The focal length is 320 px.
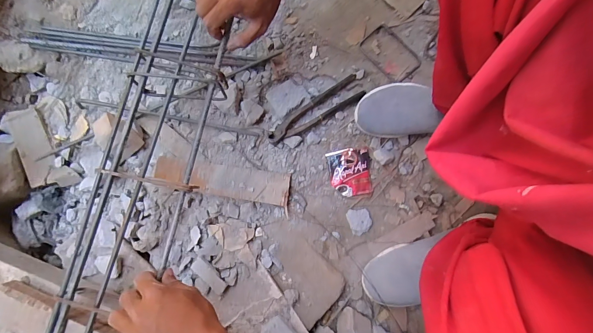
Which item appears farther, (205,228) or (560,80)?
(205,228)

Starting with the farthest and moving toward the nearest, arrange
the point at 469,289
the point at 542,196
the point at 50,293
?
the point at 50,293 → the point at 469,289 → the point at 542,196

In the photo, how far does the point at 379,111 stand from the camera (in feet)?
2.006

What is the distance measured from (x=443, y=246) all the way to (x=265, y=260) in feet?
0.997

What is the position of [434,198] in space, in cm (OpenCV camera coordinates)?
(27.7, 6.4, 63.6)

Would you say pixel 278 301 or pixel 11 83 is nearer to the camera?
pixel 278 301

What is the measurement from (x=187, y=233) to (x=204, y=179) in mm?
113

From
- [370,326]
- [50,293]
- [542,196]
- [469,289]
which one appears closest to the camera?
[542,196]

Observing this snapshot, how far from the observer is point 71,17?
0.636m

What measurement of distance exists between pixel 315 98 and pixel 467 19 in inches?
13.63

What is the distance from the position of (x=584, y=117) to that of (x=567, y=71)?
3.2 cm

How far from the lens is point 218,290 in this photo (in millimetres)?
566

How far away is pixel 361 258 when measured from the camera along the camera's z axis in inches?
24.19

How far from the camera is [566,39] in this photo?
193 mm

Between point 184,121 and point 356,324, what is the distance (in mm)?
502

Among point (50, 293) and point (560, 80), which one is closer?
point (560, 80)

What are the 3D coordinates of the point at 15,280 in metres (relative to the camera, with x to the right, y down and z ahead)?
(-0.432, 0.175, 0.486)

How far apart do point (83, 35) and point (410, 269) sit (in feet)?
2.518

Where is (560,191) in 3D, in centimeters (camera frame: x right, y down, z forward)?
(15.1, 1.4, 18.1)

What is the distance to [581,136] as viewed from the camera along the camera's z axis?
20.6 cm

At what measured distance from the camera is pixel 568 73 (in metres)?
0.200

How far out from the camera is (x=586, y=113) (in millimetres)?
202

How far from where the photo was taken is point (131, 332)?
1.240ft
